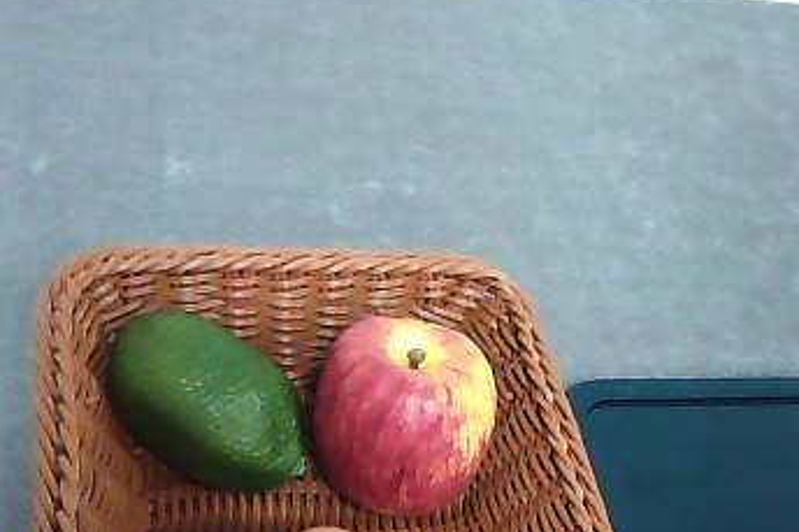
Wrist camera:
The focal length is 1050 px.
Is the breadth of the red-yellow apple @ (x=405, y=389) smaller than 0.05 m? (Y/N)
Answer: N.
